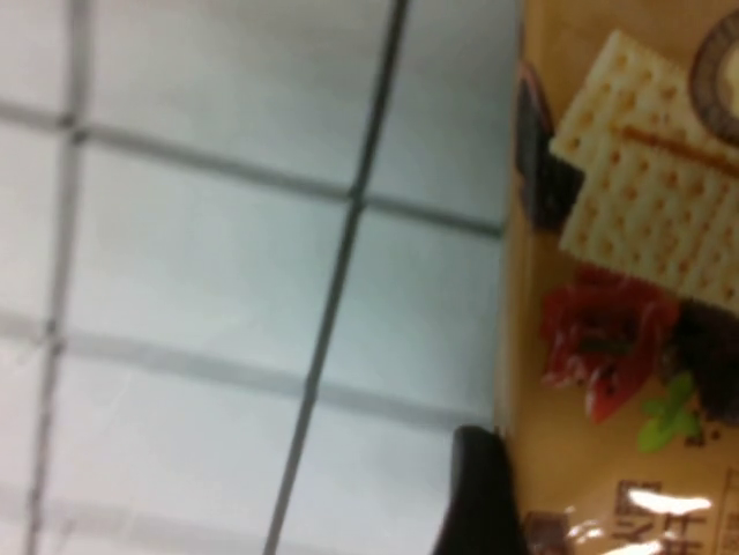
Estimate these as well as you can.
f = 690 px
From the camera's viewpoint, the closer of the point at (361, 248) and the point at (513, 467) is the point at (513, 467).
